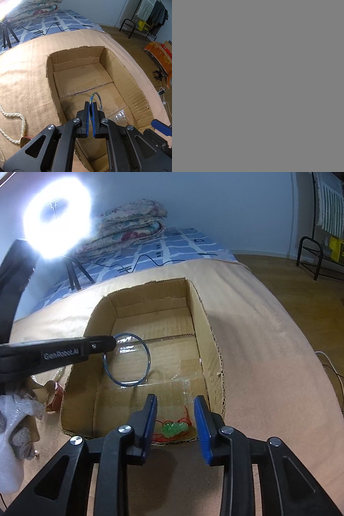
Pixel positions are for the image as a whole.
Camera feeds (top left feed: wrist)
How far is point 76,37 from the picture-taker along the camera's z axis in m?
0.328

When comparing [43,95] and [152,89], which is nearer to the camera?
[43,95]

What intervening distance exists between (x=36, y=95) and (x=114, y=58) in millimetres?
228

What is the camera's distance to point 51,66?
184 millimetres

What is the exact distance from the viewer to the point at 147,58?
1.057 metres

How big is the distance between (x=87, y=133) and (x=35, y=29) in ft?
2.158

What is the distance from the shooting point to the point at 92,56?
0.232m

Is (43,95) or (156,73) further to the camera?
(156,73)

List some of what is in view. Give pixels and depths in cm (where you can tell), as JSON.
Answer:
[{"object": "twisted pearl necklace", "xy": [9, 119]}, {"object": "open cardboard box", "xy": [76, 74], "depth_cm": 22.1}, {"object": "tan blanket", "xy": [17, 74]}, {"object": "thin blue bangle", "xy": [96, 96]}]

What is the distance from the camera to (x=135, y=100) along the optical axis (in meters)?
0.174

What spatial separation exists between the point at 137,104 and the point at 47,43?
1.261 ft

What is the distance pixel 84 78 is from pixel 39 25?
606 millimetres

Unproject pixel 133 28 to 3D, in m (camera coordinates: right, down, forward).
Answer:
(0.914, -1.128, 1.102)

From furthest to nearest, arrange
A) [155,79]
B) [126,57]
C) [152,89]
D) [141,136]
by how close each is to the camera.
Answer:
1. [155,79]
2. [126,57]
3. [152,89]
4. [141,136]

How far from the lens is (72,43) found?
0.302 meters

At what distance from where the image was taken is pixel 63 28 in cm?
39.9

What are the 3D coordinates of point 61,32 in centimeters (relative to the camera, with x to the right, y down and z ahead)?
(-12.8, -27.0, 33.6)

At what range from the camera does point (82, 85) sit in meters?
0.208
